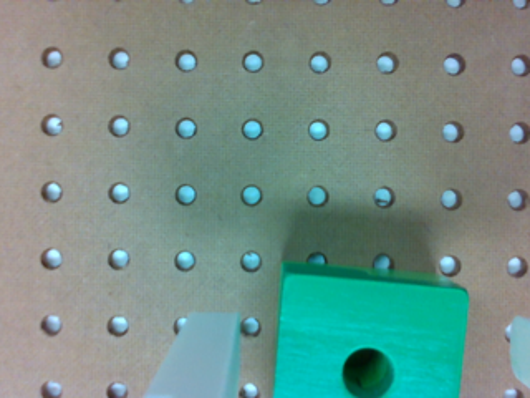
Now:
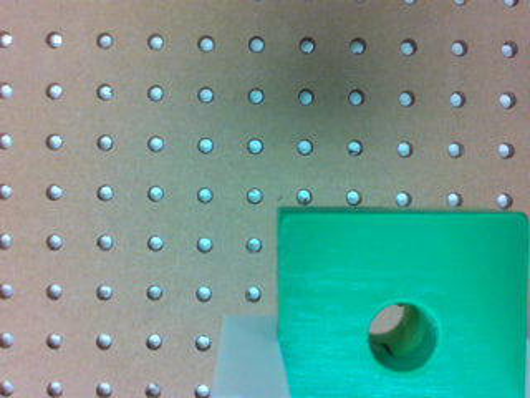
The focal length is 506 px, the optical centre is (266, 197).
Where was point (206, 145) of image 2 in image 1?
[186, 194]
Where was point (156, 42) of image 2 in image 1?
[120, 59]
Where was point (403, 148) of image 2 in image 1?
[448, 197]
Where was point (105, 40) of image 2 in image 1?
[53, 57]
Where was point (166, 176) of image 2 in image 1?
[133, 236]
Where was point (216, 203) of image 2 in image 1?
[199, 270]
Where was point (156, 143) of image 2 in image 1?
[120, 192]
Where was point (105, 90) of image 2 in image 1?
[52, 122]
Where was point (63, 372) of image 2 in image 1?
out of view
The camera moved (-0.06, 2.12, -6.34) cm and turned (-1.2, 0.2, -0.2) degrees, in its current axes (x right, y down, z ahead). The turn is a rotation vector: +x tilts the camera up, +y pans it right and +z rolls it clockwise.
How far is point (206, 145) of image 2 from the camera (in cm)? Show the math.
Same point in image 1: (186, 194)
Lens distortion: small
Corrected for the turn = (186, 194) rotated by (1.2, -0.2, 0.2) degrees = (184, 183)
Shift in y = 183 - 145 = 38 px
Pixels from centre = 183 - 197 = -14 px
Depth = (focal length * move down - pixels from centre * move ahead) / shift = (506 * 2.12 - (-14) * (-6.34)) / 38 = (1072.72 - 88.76) / 38 = 983.96 / 38 = 25.9 cm
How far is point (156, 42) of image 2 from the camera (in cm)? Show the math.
Same point in image 1: (120, 59)
Lens distortion: small
Corrected for the turn = (120, 59) rotated by (1.2, -0.2, 0.2) degrees = (118, 47)
Shift in x = 118 - 156 = -38 px
Pixels from centre = 118 - 266 = -148 px
Depth = (focal length * move right - pixels from centre * move ahead) / shift = (506 * (-0.06) - (-148) * (-6.34)) / (-38) = (-30.36 - 938.32) / (-38) = -968.68 / (-38) = 25.5 cm
